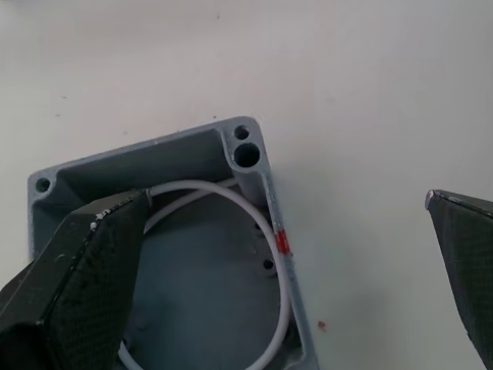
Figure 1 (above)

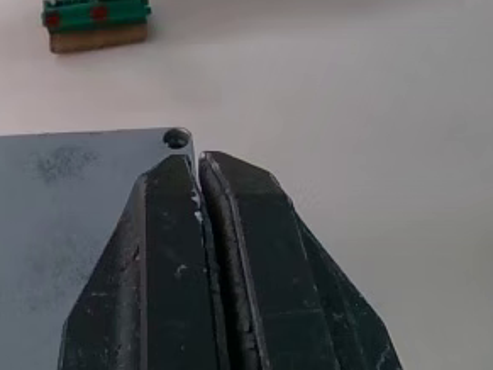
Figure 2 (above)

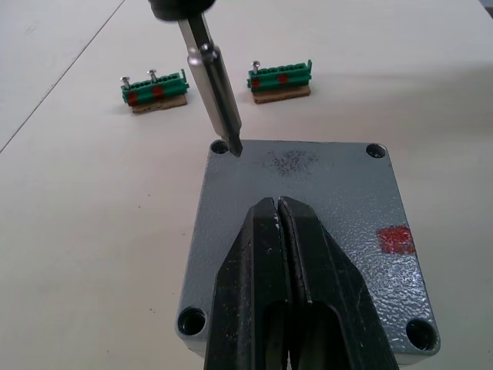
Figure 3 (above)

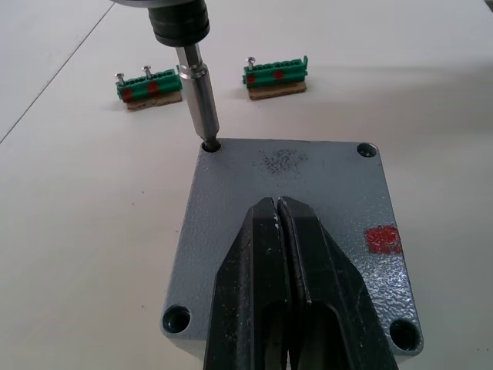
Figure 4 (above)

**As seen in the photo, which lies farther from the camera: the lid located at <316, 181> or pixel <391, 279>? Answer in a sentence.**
In terms of distance to the camera, between the lid located at <316, 181> and pixel <391, 279> the larger belongs to the lid located at <316, 181>.

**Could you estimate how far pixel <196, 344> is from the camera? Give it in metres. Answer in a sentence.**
Along the camera's viewing axis, pixel <196, 344> is 0.085 meters out.

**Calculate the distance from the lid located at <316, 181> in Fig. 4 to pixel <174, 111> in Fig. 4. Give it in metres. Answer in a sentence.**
Going straight from the lid located at <316, 181> in Fig. 4 to pixel <174, 111> in Fig. 4 covers 0.165 meters.

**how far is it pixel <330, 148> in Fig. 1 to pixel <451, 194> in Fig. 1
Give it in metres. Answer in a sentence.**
Measured in 3D, the distance from pixel <330, 148> in Fig. 1 to pixel <451, 194> in Fig. 1 is 0.073 meters.

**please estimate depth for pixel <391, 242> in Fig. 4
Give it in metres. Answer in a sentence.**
Pixel <391, 242> in Fig. 4 is at a depth of 0.099 meters.

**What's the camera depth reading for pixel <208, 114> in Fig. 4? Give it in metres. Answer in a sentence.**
Pixel <208, 114> in Fig. 4 is at a depth of 0.117 meters.

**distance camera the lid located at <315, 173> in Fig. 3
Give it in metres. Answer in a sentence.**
The camera is separated from the lid located at <315, 173> in Fig. 3 by 0.117 meters.

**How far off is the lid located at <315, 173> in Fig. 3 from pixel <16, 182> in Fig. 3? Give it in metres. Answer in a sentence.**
A string stretched from pixel <16, 182> in Fig. 3 to the lid located at <315, 173> in Fig. 3 would measure 0.213 meters.

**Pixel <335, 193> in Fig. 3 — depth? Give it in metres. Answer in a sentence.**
Pixel <335, 193> in Fig. 3 sits 0.111 meters from the camera.

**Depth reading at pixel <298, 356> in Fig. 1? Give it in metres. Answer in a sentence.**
Relative to the camera, pixel <298, 356> in Fig. 1 sits at a depth of 0.110 meters.

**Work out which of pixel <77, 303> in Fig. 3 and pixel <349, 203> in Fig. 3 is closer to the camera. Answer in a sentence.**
Of pixel <77, 303> in Fig. 3 and pixel <349, 203> in Fig. 3, the shallower in depth is pixel <349, 203> in Fig. 3.

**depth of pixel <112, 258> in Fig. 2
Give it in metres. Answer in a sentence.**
The estimated depth of pixel <112, 258> in Fig. 2 from the camera is 0.072 meters.

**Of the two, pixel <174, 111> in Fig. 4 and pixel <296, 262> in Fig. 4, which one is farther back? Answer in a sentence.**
As for pixel <174, 111> in Fig. 4 and pixel <296, 262> in Fig. 4, the farther away is pixel <174, 111> in Fig. 4.

